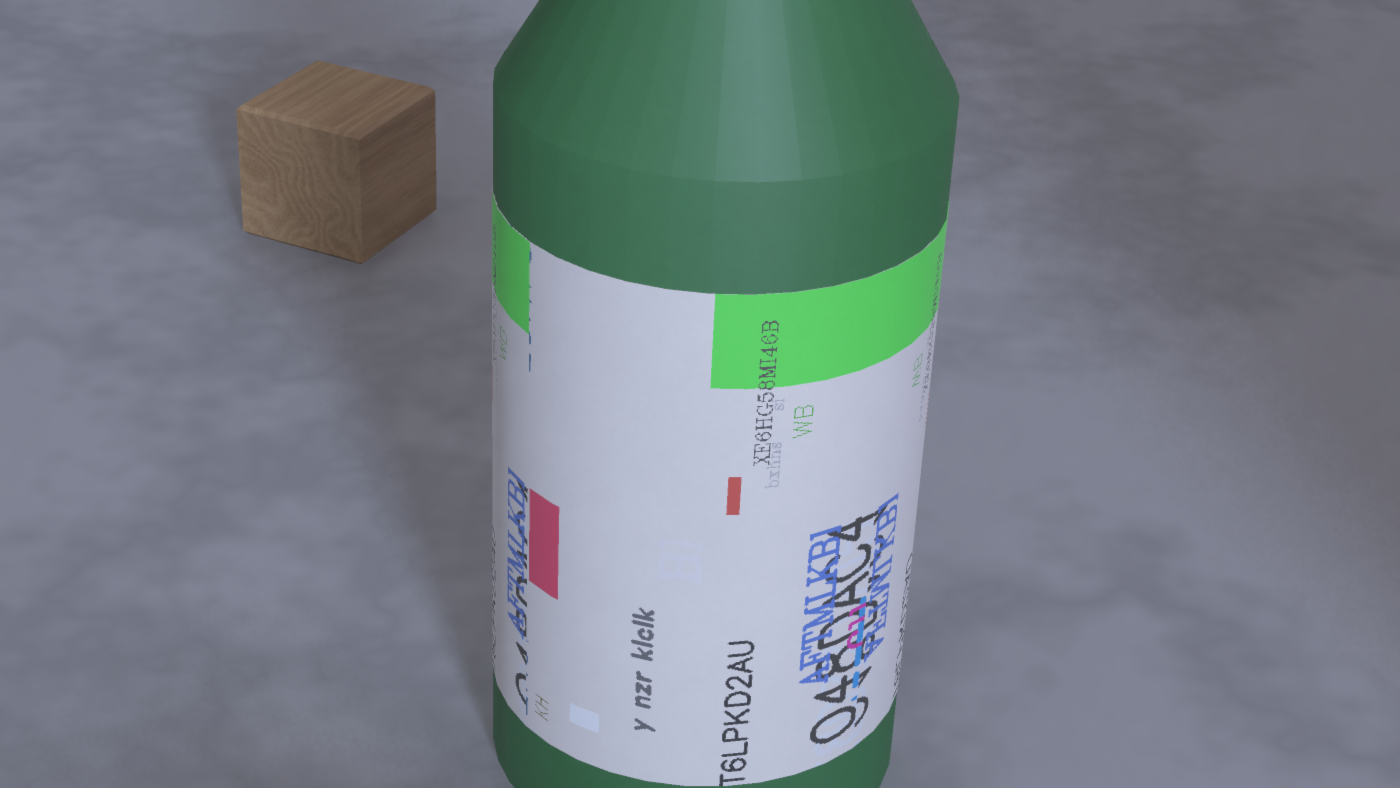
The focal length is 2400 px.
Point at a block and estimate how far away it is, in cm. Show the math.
Location: (337, 160)
Opposite edges: (239, 163), (435, 160)
Size in the image = sqrt((435 - 239)**2 + (163 - 160)**2) = 196 px
True size ~ 4.4 cm
Distance = focal length * true size / size in the image = 2400 * 4.4 / 196 = 53.9 cm
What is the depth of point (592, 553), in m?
0.343
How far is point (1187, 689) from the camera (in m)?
0.410
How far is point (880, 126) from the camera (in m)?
0.316
